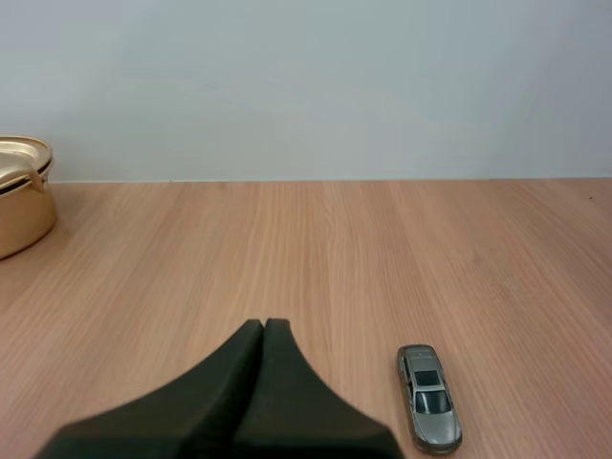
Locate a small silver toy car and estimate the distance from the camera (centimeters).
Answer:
(427,397), 21.5 centimeters

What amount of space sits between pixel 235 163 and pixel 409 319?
0.969ft

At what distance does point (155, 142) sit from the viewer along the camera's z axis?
457mm

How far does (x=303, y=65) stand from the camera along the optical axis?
1.326ft

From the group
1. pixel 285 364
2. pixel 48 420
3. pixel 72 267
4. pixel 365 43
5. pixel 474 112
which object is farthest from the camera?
pixel 474 112

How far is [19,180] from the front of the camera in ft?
1.068

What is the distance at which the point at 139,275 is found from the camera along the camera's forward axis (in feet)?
1.090

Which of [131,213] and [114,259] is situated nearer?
[114,259]

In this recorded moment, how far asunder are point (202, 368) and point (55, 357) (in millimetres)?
249

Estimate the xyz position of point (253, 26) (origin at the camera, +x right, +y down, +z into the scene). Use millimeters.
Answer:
(-56, -215, 381)

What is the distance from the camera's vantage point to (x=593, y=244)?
362mm

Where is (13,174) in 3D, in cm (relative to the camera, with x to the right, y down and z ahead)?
(-26.0, -5.2, 32.3)

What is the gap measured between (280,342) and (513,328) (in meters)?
0.246

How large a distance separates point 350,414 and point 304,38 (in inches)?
15.89

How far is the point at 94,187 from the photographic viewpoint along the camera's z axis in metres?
0.473

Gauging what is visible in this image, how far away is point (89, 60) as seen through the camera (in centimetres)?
40.1

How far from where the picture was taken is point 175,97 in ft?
1.390

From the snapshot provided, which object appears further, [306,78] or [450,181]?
[450,181]
